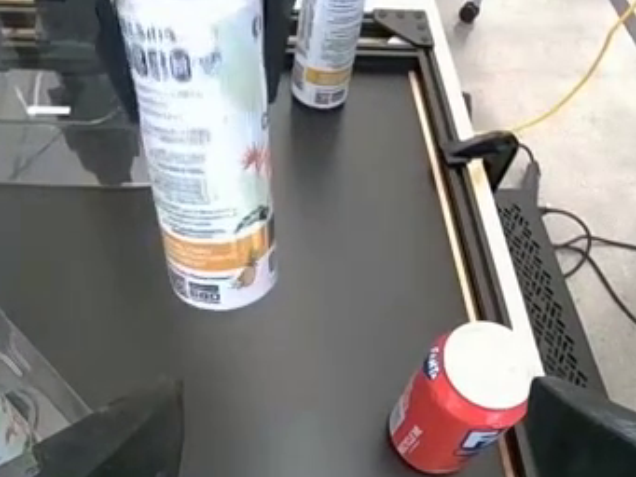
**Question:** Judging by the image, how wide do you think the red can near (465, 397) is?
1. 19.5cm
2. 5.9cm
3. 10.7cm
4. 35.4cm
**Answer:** 2. 5.9cm

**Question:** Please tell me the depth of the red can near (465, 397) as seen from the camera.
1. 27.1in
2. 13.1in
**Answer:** 2. 13.1in

